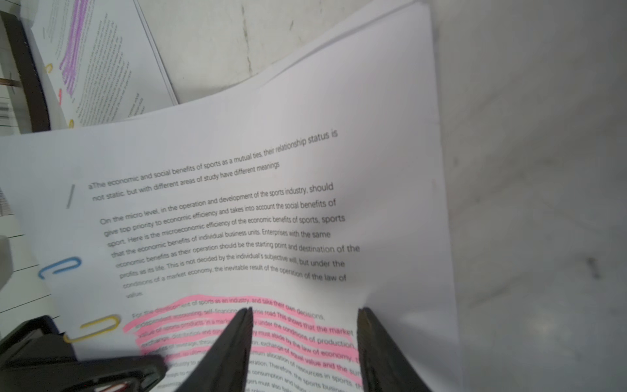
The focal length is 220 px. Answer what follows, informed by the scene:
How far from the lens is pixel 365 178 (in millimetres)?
88

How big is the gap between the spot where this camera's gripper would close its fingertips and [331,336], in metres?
0.02

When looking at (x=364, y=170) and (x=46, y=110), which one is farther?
(x=46, y=110)

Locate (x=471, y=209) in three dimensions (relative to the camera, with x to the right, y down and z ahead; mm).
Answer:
(54, 4, 71)

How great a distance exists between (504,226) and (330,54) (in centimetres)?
8.3

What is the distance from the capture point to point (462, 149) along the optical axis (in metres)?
0.07

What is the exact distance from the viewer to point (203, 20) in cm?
12.6

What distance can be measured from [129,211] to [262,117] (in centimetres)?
11.0

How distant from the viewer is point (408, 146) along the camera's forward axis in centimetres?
7.8

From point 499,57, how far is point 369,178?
0.162ft

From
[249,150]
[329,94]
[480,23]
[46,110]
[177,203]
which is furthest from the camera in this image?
[46,110]

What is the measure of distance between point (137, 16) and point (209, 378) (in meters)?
0.23

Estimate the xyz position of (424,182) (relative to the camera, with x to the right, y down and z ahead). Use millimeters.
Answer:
(42, -4, 77)

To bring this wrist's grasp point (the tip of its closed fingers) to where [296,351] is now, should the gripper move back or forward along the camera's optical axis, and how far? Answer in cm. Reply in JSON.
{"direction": "forward", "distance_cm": 2.8}

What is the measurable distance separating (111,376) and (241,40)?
0.647 feet

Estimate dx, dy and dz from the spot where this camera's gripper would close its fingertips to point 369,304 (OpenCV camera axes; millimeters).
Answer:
(28, -6, 0)

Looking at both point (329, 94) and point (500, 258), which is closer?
point (500, 258)

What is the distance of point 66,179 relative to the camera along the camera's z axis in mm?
141

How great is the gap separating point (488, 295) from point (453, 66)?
0.07 m

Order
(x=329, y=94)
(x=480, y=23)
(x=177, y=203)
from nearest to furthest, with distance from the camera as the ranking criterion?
(x=480, y=23), (x=329, y=94), (x=177, y=203)

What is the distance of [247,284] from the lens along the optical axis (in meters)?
0.13

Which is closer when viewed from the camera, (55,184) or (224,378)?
(224,378)

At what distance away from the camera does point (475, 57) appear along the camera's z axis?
0.215 feet

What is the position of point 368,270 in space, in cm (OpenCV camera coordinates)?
(2.7, 3.0, 9.3)

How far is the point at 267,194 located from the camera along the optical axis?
0.12 metres

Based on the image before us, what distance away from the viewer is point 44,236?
0.15 m

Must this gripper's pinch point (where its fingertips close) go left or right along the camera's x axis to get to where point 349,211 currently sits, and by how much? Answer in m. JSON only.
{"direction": "right", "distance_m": 0.019}
